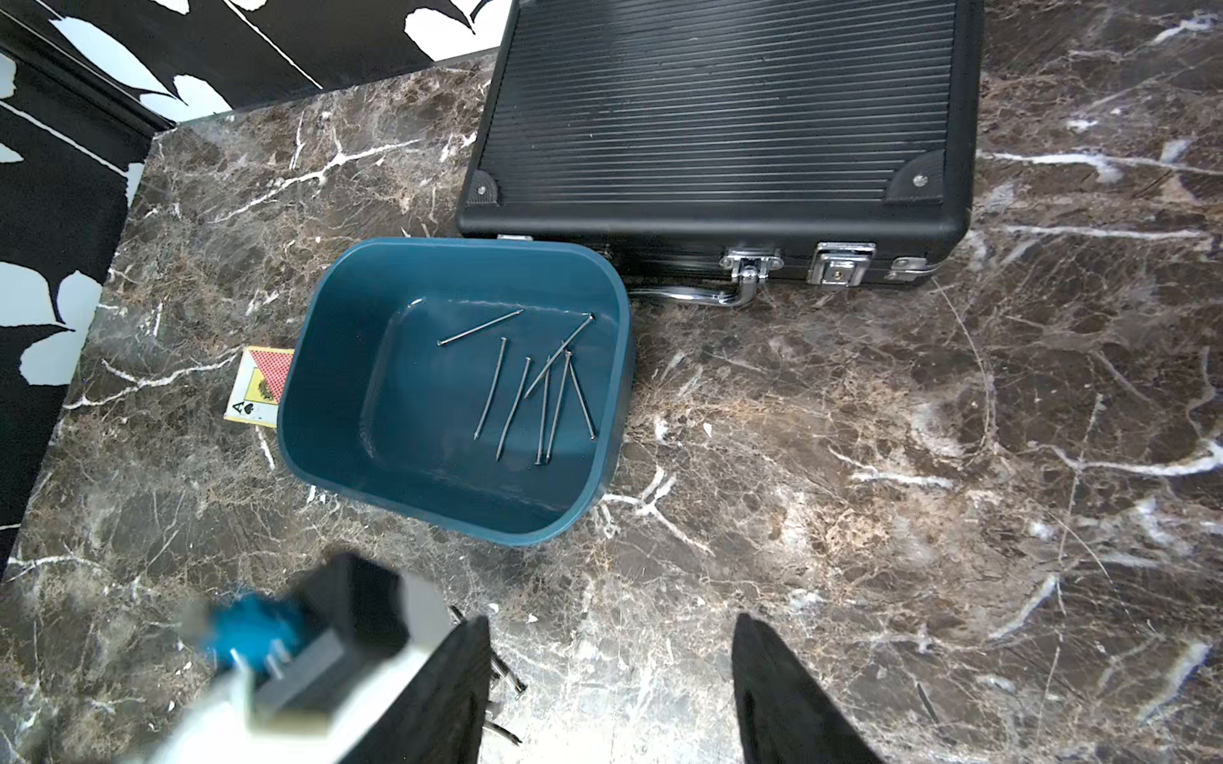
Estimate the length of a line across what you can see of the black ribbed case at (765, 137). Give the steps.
Real span ~ 28.8 cm
Opposite edges: (479, 131), (974, 142)
Span in pixels = sqrt((974 - 479)**2 + (142 - 131)**2) = 495 px
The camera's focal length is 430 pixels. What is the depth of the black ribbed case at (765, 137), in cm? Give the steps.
Depth = focal length * real span / span in pixels = 430 * 28.8 / 495 = 25.0 cm
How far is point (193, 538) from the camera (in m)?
0.390
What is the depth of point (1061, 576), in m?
0.207
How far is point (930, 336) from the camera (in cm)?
24.6
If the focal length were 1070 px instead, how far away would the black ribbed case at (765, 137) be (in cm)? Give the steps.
Depth = focal length * real span / span in pixels = 1070 * 28.8 / 495 = 62.3 cm
